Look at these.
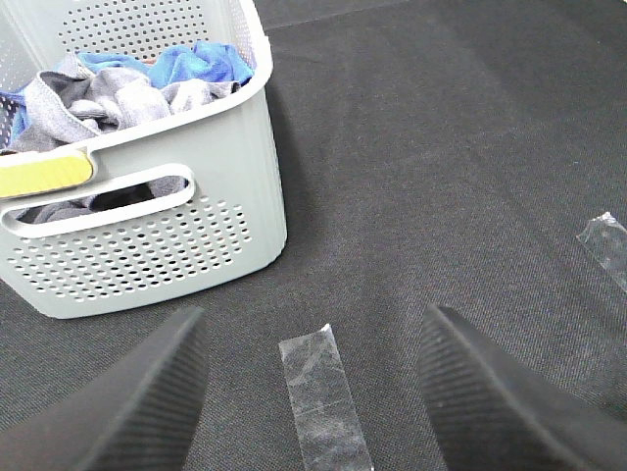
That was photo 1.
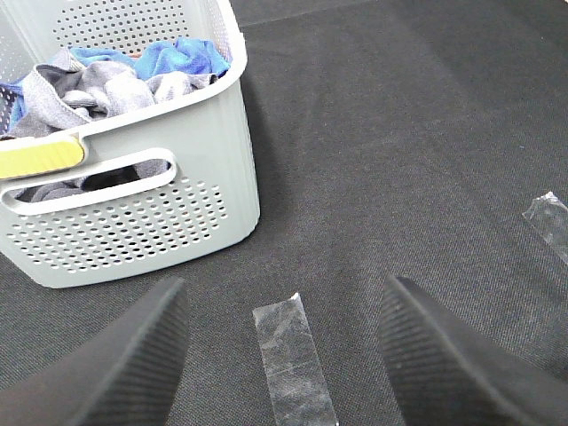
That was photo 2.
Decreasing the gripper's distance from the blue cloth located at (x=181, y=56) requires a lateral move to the left.
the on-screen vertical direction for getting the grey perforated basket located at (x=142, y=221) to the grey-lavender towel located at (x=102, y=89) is up
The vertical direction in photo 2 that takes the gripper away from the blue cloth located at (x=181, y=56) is down.
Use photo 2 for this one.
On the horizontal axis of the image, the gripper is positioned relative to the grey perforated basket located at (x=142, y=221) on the right.
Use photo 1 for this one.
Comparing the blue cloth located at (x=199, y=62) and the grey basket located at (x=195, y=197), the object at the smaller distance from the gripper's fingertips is the grey basket.
